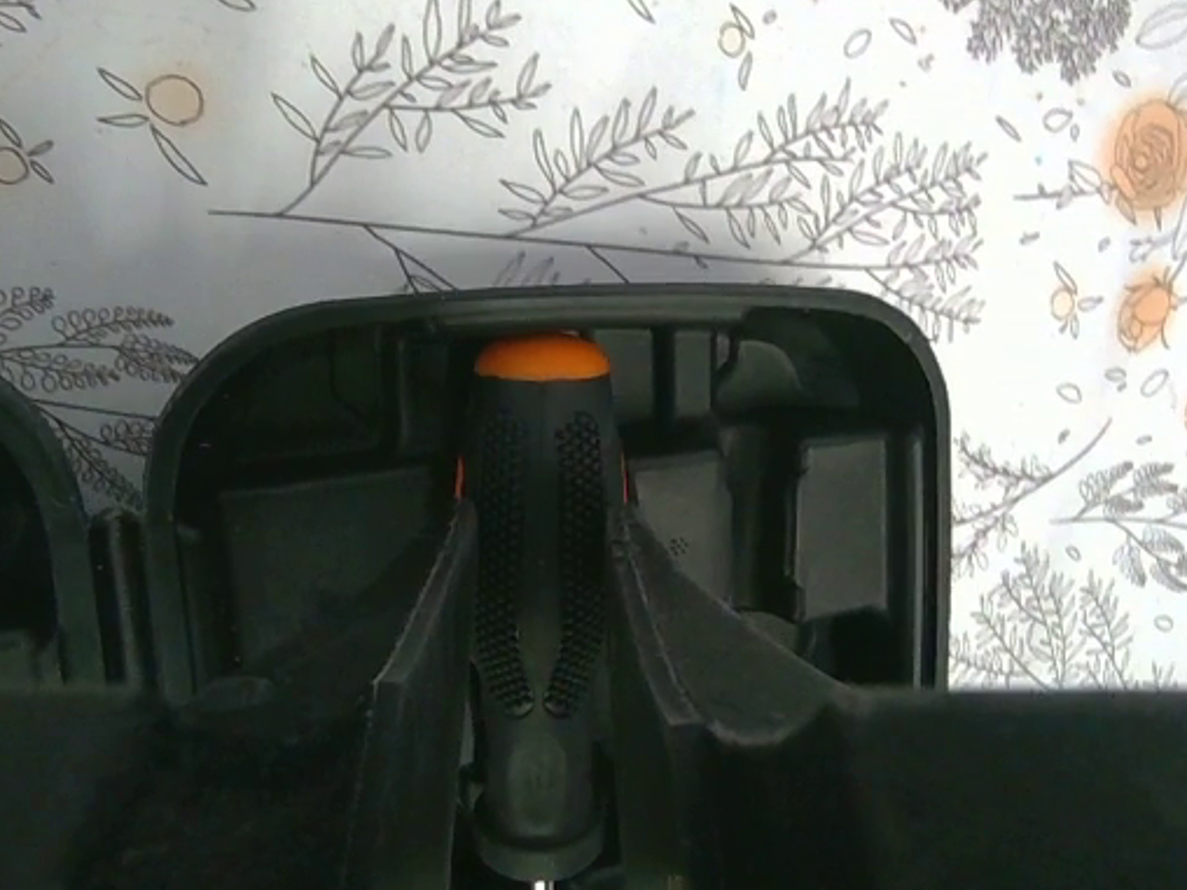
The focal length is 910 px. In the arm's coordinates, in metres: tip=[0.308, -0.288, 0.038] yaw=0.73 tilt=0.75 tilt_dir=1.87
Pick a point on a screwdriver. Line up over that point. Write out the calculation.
Screwdriver: pixel (540, 613)
Going straight down, the gripper lands at: (536, 525)
Error right in the image ≈ -0.004 m
Error up in the image ≈ -0.010 m
Image right, in the arm's axes = (cos(yaw), sin(yaw)) = (cos(0.73), sin(0.73)) = (0.745, 0.667)
Image up, in the arm's axes = (-sin(yaw), cos(yaw)) = (-0.667, 0.745)
Move = error right · image right + error up · image up = -0.004 · (0.745, 0.667) + (-0.010) · (-0.667, 0.745) = (0.004, -0.010) m
Target = tip + move = (0.308, -0.288) + (0.004, -0.010) = (0.312, -0.298) m
Distance to move = √(0.004² + (-0.010)²) = 0.011 m
Lined up already (within 0.02 m)? 0.011 < 0.02, so yes
